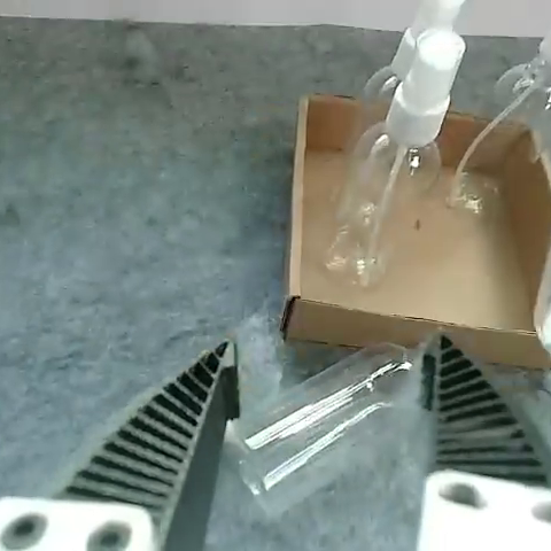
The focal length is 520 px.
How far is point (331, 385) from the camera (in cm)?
26.5
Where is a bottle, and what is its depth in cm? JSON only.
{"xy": [396, 157], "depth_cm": 22.7}
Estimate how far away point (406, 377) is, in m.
0.272
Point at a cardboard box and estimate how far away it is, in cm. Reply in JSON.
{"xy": [465, 272], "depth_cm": 31.2}
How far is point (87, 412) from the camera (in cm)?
24.4
